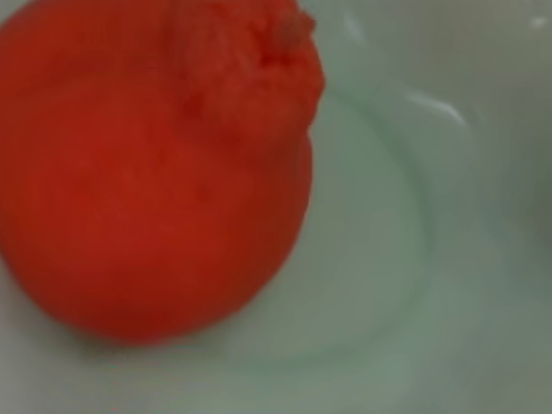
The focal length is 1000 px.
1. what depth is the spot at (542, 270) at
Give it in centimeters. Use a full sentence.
The depth of the spot at (542, 270) is 28.1 centimeters.
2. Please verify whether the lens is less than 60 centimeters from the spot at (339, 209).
yes
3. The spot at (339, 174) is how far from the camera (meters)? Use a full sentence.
The distance from the camera to the spot at (339, 174) is 0.286 meters.
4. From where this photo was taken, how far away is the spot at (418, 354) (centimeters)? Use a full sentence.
From where the picture was taken, the spot at (418, 354) is about 26.6 centimeters away.
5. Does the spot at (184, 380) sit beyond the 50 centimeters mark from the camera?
no
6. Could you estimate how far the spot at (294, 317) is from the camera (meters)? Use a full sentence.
From the lens, the spot at (294, 317) is about 0.261 meters away.
